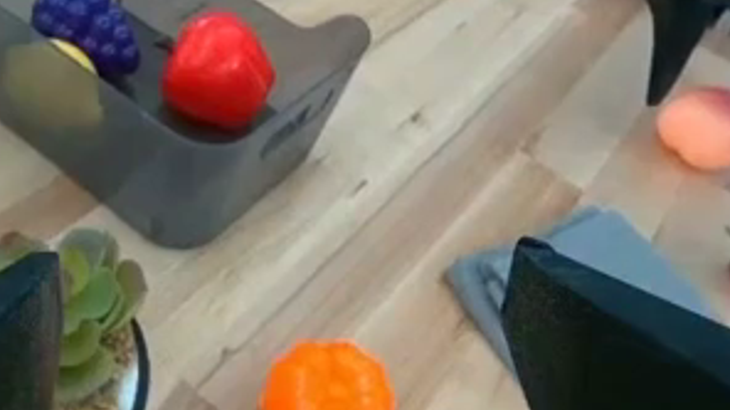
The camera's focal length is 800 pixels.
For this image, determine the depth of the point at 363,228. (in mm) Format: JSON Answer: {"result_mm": 427}
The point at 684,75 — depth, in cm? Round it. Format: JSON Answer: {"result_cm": 62}
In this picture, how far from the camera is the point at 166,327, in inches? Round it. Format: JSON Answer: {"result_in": 14}
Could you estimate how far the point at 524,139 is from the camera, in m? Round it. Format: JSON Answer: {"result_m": 0.52}
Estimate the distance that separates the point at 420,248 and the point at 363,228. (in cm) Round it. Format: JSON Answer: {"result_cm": 3}
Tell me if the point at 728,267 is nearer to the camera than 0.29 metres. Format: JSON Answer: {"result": false}
